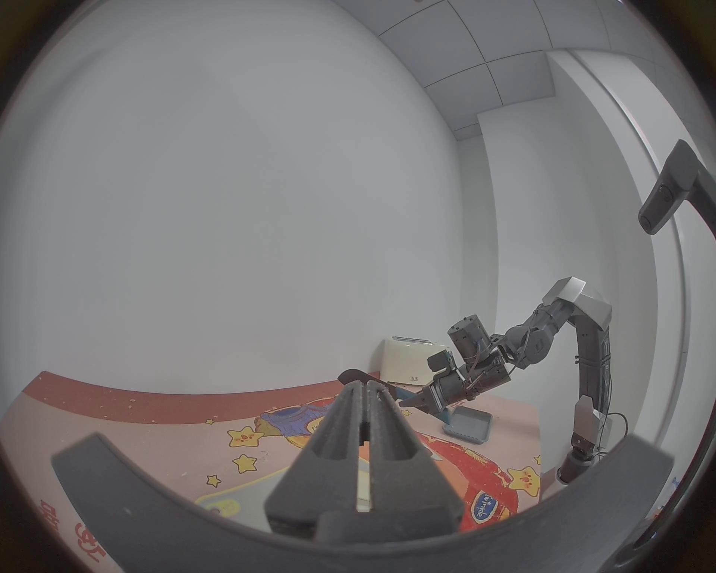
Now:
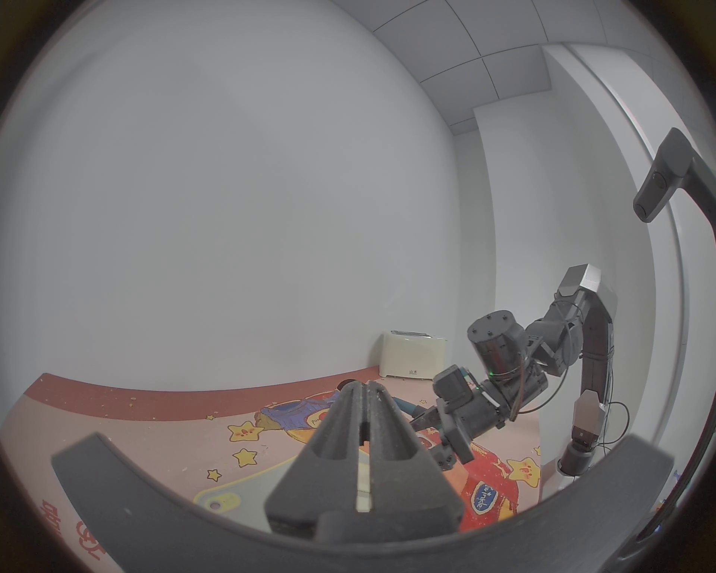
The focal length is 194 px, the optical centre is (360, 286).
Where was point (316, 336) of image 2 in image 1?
[317, 341]
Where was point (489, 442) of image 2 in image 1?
[489, 451]
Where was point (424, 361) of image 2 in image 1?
[425, 368]
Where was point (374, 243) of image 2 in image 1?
[377, 248]
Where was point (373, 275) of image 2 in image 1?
[375, 281]
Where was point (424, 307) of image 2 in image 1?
[425, 313]
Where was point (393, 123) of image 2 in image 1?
[398, 128]
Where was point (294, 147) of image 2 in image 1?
[299, 151]
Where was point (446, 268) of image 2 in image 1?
[448, 274]
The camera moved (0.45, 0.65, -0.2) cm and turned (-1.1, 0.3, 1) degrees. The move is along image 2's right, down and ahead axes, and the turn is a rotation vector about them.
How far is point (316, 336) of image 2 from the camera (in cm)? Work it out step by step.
Match in image 1: (317, 341)
Lens distortion: small
With the camera's turn undone = (317, 341) rotated by (1.1, -0.3, -1) degrees = (317, 338)
Disparity in y = 338 − 336 = 2 px, too small to triangulate
Estimated depth ≈ 57.0 cm
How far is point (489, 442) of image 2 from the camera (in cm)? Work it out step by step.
Match in image 1: (489, 451)
Lens distortion: too large to triangulate
Estimated depth ≈ 28.0 cm
